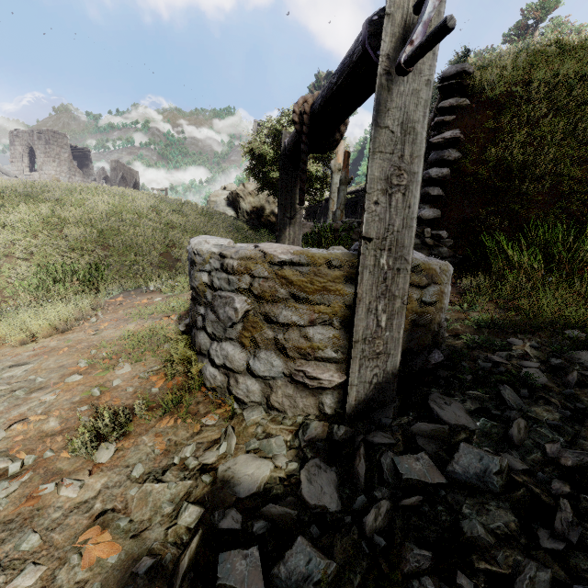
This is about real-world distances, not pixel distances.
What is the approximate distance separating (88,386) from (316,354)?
1.78 meters

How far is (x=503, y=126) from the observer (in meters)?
4.10

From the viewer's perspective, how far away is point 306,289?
1.48 m

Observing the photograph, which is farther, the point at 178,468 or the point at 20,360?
the point at 20,360

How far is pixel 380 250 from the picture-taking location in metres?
1.42

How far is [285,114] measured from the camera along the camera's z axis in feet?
52.5

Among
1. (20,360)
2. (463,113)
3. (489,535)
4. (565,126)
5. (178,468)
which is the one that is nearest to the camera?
(489,535)

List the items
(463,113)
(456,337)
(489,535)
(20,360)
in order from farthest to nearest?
(463,113), (20,360), (456,337), (489,535)

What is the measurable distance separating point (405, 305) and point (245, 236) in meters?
11.7

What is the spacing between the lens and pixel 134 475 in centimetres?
133

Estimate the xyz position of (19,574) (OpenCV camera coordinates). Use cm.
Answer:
(-91, 93, 97)

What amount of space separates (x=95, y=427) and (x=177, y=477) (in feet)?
2.41

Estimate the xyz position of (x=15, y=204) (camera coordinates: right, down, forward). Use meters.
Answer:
(-7.33, -2.36, 7.73)

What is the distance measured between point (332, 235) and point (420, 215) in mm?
1332

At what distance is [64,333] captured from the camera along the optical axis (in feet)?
11.3

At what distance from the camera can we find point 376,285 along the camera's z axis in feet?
4.75

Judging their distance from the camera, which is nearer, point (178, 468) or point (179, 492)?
point (179, 492)

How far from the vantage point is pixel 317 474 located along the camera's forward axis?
123cm

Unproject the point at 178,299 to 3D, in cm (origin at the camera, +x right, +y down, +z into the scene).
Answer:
(-157, 8, 399)

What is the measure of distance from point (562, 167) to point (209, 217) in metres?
10.5

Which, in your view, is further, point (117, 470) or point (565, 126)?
point (565, 126)

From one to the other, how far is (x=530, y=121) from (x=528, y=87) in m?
0.52

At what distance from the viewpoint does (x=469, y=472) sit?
1157 mm
